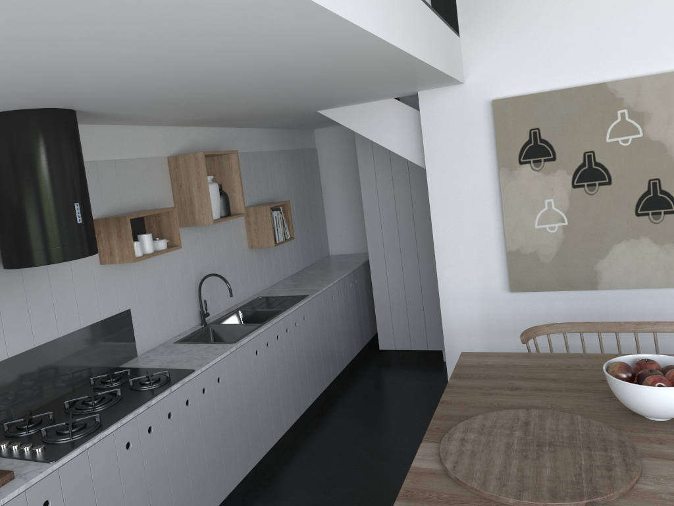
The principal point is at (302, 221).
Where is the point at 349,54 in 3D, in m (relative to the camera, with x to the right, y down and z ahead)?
(0.17, -0.63, 2.18)

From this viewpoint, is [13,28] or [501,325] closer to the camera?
[13,28]

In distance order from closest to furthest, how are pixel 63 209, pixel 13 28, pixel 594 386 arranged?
1. pixel 13 28
2. pixel 594 386
3. pixel 63 209

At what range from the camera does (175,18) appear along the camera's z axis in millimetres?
1411

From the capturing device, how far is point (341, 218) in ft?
20.9

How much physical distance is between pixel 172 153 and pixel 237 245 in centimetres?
103

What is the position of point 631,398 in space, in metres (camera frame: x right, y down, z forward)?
(1.09, 0.59, 1.94)

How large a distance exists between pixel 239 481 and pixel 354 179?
360 cm

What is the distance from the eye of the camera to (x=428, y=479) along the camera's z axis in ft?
5.92

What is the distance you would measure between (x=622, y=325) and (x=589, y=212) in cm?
85

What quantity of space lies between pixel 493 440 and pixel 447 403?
14.9 inches

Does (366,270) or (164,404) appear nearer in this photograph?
(164,404)

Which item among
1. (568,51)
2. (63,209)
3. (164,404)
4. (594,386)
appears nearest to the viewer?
(594,386)

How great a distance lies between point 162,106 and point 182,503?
6.56ft

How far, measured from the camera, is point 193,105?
10.0 feet

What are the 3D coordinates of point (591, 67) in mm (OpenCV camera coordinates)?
(1687, -904, 3412)

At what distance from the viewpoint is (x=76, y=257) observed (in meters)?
2.61

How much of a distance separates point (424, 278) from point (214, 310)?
197 centimetres

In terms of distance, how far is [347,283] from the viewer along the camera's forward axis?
5.30m

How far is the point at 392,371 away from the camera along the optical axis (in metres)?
5.16

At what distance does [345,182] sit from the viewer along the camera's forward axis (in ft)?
20.7

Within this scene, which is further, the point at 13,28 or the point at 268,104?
the point at 268,104

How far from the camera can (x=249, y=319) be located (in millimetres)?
4370
